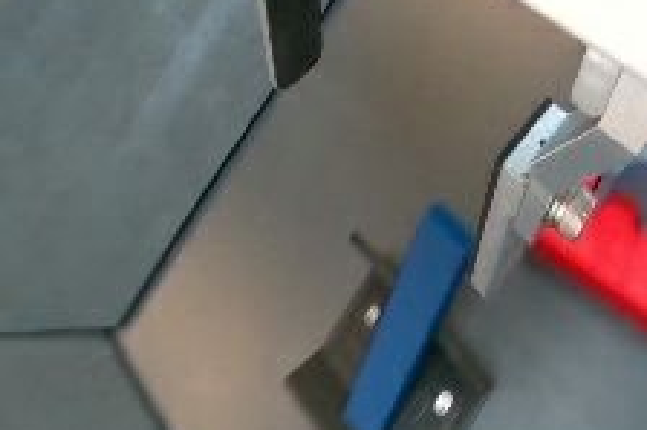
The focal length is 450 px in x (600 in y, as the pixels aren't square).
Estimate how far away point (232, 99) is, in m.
0.429
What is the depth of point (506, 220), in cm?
11.8
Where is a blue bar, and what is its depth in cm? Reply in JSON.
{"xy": [437, 258], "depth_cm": 26.6}
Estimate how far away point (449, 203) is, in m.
0.374
